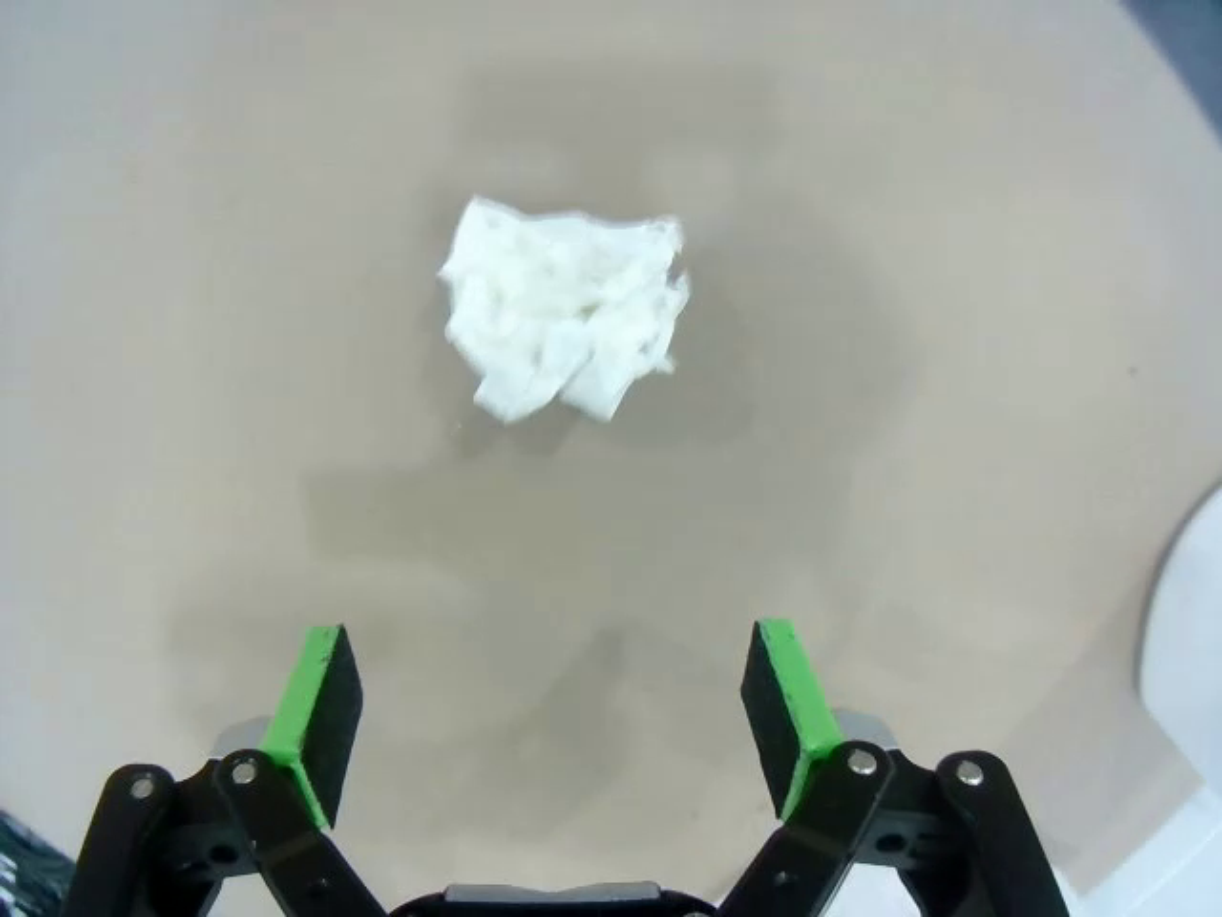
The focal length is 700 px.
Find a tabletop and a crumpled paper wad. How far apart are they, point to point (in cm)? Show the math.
Tabletop: at (957, 285), depth ≈ 17.5 cm
Crumpled paper wad: at (568, 335), depth ≈ 15.6 cm
Offset across the image ≈ 10.9 cm
Depth offset = 17.5 - 15.6 = 1.9 cm
Distance = √(offset across the image² + depth offset²) = √(10.9² + 1.9²) = 11.1 cm
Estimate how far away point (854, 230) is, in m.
0.169
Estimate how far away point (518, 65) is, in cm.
15.1
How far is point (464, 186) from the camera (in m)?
0.162
